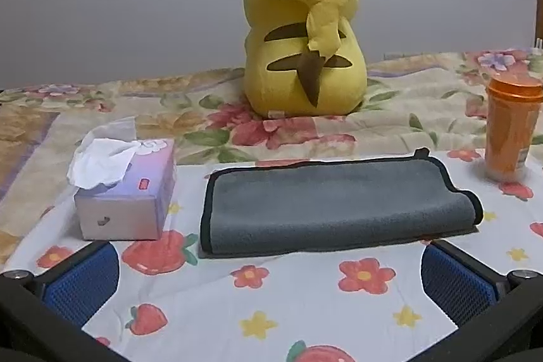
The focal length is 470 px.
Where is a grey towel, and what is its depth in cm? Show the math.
Pixel: (333, 207)
Edge pixels: (201, 217), (470, 191)
Size in the image = sqrt((470 - 201)^2 + (217 - 191)^2) = 270 px
Physical size ≈ 29.7 cm
Depth = focal length * physical size / size in the image = 470 * 29.7 / 270 = 51.7 cm
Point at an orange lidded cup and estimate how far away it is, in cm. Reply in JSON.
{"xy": [513, 131], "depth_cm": 54.5}
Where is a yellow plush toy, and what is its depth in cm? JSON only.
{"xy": [301, 33], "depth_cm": 82.7}
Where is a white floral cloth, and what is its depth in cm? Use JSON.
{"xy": [301, 299], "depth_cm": 39.4}
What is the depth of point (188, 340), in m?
0.348
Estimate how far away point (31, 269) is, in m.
0.416
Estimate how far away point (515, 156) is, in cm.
55.8
